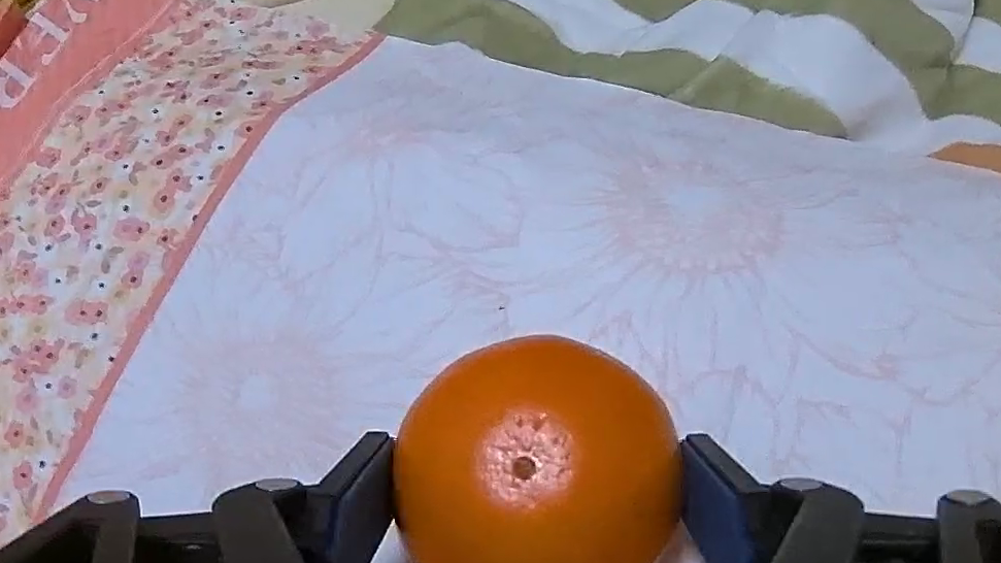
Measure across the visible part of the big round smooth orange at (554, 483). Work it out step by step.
Actual size: about 4.9 cm
Edge pixels: (395, 496), (680, 473)
Size in the image = sqrt((680 - 395)^2 + (496 - 473)^2) = 286 px
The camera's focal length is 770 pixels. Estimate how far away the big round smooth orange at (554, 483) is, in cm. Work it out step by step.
Distance = focal length * actual size / size in the image = 770 * 4.9 / 286 = 13.2 cm
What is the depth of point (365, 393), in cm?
19.4
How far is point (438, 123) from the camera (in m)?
0.247
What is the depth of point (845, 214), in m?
0.208
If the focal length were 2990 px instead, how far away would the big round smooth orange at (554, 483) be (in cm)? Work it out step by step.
Distance = focal length * actual size / size in the image = 2990 * 4.9 / 286 = 51.2 cm
